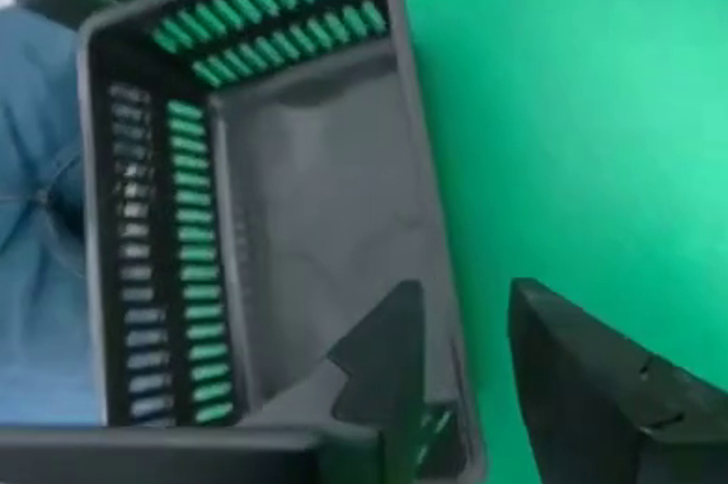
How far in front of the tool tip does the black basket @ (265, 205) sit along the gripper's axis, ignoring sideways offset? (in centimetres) approximately 12.1 cm
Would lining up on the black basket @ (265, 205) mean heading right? no
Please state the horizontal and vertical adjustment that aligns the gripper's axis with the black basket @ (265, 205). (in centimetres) 6.4 cm to the left, 2.7 cm down
